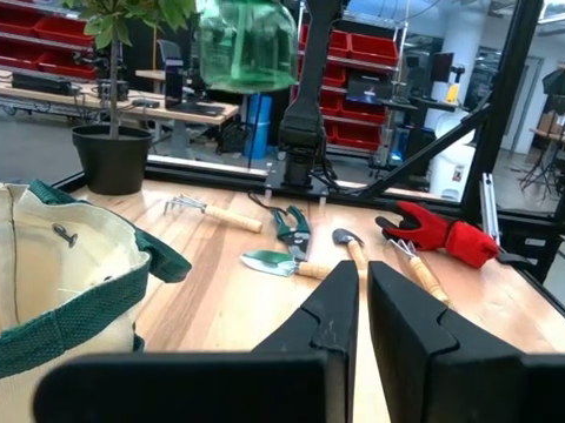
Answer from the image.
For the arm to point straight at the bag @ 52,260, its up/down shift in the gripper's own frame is 63 mm down.
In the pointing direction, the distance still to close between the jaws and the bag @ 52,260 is 137 mm.
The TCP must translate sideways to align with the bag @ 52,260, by 202 mm to the left.
